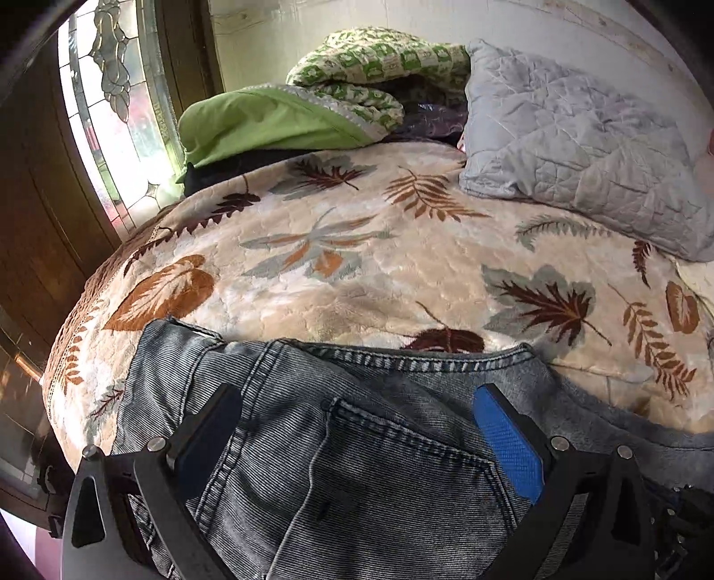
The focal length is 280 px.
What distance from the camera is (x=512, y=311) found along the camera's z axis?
0.22m

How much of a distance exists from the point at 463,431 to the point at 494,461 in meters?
0.03

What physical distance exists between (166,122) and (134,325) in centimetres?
81.4

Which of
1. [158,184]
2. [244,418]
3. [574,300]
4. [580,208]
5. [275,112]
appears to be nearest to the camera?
[244,418]

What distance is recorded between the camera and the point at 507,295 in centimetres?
23.3

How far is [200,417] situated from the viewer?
0.08 meters

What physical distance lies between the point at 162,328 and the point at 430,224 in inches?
11.74

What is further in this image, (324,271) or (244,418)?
(324,271)

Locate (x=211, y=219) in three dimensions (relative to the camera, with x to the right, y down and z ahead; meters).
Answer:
(-0.215, -0.131, 0.354)

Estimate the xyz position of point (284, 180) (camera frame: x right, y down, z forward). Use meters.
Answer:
(-0.117, -0.208, 0.403)

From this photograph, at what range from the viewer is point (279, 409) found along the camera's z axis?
13.5 cm

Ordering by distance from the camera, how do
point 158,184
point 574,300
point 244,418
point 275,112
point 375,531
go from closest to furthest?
point 375,531, point 244,418, point 574,300, point 275,112, point 158,184

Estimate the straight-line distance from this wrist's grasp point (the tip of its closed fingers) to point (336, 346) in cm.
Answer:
5.3

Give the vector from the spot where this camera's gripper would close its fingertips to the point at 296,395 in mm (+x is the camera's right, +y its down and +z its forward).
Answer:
(-31, 12, 8)

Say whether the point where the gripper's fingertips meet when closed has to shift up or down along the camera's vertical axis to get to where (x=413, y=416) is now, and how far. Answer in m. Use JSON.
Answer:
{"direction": "down", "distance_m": 0.026}

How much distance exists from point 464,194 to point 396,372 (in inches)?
12.68

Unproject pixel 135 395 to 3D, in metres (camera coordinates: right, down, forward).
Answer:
(-0.153, 0.061, 0.137)

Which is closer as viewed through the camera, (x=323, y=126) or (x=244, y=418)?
(x=244, y=418)

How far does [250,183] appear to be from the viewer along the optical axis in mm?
378

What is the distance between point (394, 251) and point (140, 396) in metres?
0.26

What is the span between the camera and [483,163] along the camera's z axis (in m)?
0.35

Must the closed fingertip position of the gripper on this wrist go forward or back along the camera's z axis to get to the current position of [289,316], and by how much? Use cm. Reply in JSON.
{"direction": "forward", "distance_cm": 8.1}

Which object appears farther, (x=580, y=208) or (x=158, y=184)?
(x=158, y=184)

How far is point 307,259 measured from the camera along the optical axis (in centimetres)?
28.0

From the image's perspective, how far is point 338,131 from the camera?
39.8 centimetres

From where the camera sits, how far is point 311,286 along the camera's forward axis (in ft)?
0.75

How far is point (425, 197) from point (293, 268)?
0.21 meters
